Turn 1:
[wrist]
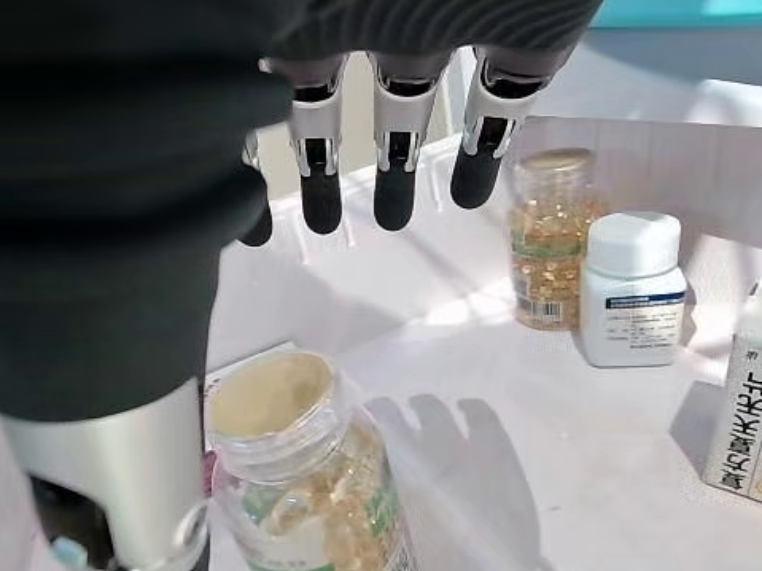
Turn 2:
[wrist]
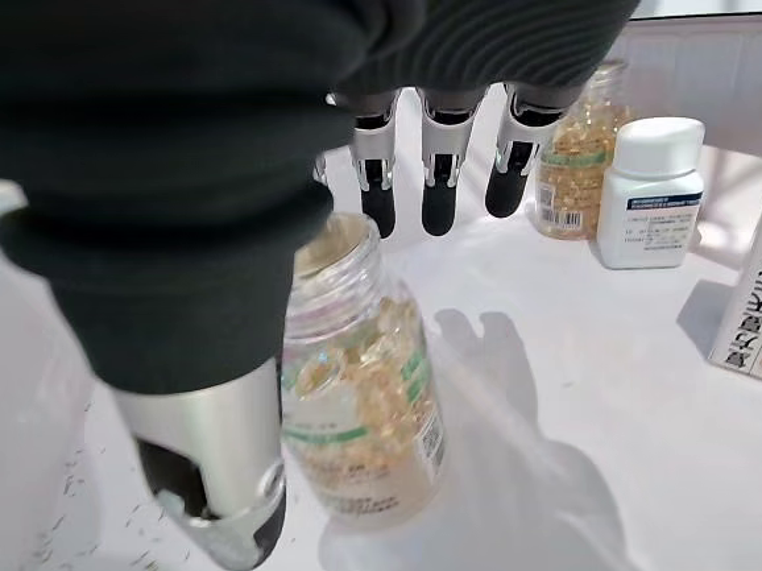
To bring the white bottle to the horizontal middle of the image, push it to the left.
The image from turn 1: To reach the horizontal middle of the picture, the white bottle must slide left.
